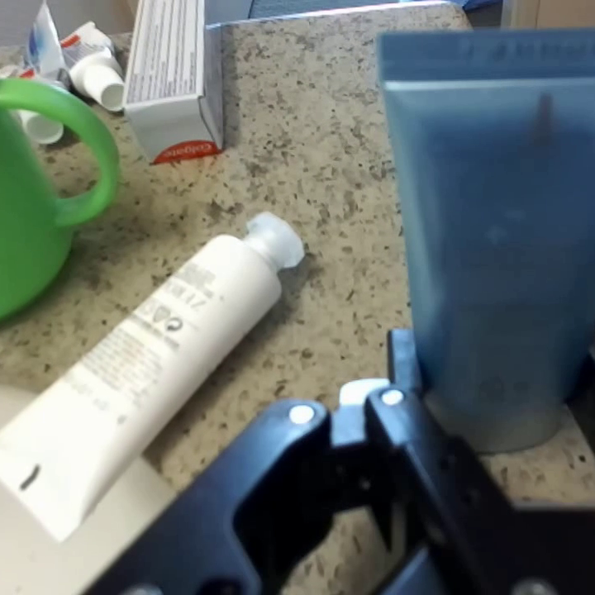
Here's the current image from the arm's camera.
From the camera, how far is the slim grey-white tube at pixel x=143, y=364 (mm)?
I'd estimate 176 millimeters.
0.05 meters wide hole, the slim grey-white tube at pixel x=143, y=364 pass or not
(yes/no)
yes
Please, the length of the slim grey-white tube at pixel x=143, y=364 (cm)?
I'd say 11.3 centimeters.
